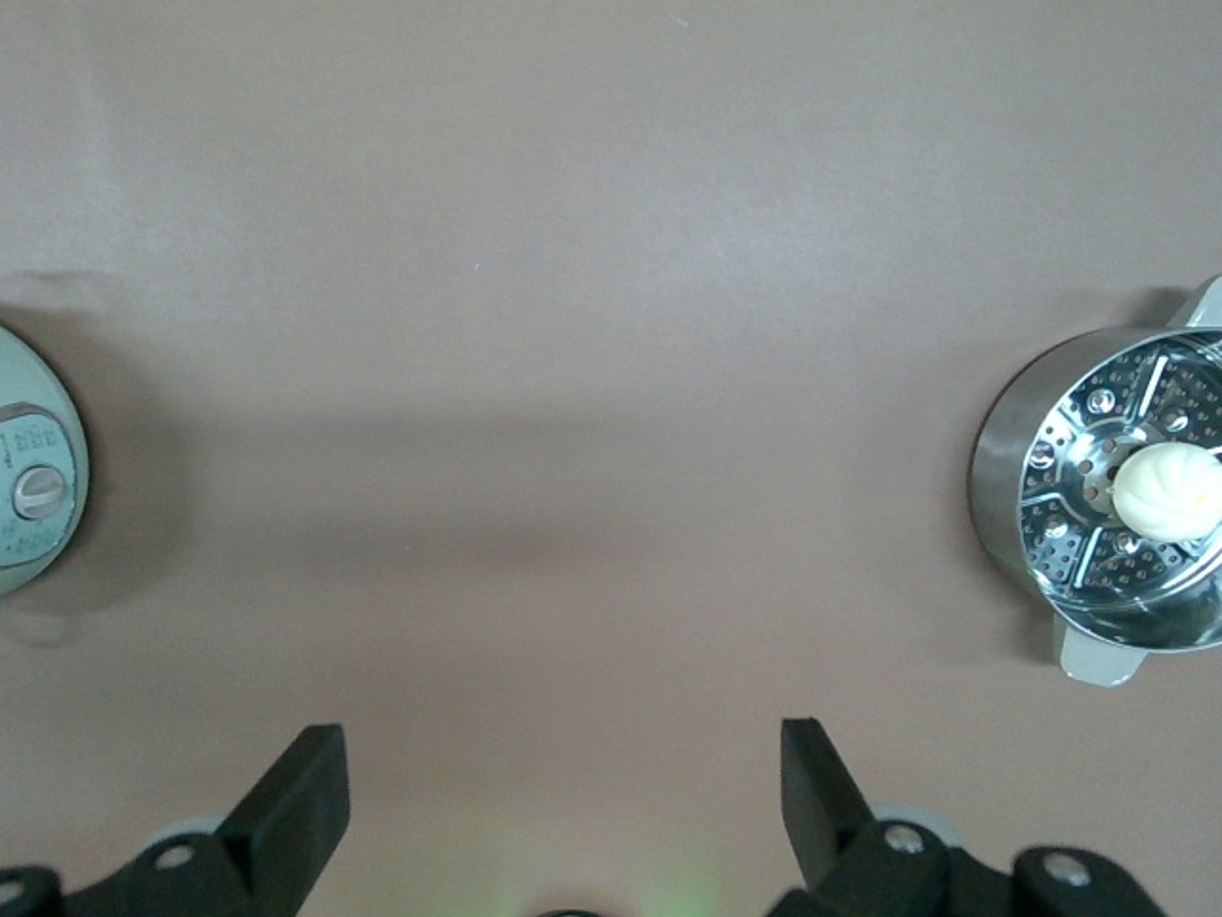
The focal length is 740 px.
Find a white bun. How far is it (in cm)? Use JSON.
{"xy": [1171, 486], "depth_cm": 52.6}
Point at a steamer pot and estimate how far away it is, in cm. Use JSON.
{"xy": [1012, 480], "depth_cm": 53.2}
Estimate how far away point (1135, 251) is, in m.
0.56
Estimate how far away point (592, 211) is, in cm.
56.6
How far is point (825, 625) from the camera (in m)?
0.63
